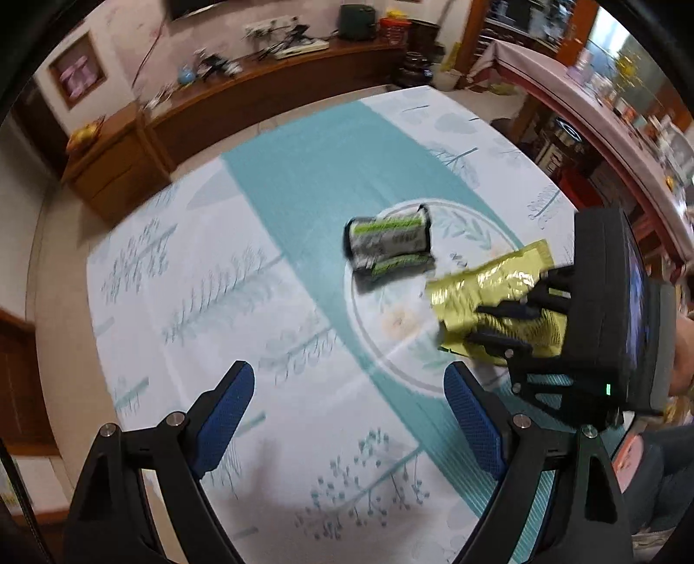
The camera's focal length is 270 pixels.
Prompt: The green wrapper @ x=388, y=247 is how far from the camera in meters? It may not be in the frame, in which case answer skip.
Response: 0.224

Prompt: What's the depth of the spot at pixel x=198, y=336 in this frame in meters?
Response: 0.210

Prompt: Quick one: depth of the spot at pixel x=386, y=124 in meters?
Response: 0.317

